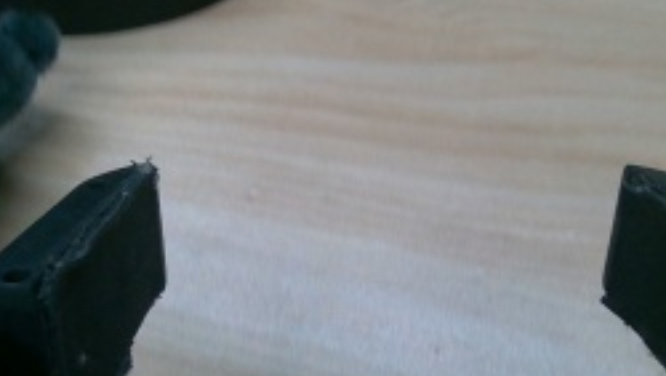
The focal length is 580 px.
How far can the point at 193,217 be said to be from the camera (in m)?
0.146

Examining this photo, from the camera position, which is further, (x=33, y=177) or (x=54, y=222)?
(x=33, y=177)

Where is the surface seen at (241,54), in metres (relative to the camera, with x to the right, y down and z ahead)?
(-0.029, -0.042, 0.182)

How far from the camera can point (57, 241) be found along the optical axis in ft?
0.232

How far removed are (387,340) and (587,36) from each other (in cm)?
13.3

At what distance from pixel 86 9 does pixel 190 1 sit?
0.105 ft

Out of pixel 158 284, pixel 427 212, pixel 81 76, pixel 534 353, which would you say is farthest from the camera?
pixel 81 76

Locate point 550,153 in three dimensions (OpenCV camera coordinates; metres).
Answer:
(0.062, -0.010, 0.164)

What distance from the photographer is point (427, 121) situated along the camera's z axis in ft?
0.554

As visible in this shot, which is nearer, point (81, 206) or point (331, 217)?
point (81, 206)

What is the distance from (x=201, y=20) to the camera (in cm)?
19.1

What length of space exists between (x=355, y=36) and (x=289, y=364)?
111 millimetres

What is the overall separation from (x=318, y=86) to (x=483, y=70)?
53 millimetres

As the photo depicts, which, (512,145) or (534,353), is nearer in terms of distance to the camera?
(534,353)

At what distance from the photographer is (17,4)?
0.566 feet

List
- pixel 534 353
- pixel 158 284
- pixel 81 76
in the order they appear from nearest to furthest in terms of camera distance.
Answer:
pixel 158 284
pixel 534 353
pixel 81 76

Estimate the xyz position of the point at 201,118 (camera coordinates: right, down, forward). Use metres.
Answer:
(-0.038, -0.020, 0.165)

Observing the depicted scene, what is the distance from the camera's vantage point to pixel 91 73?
17.4 cm

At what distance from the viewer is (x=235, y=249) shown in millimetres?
141

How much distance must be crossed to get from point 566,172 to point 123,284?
12.4 centimetres

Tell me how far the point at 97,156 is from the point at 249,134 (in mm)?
41

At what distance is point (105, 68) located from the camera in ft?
0.578

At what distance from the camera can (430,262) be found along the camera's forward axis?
141mm
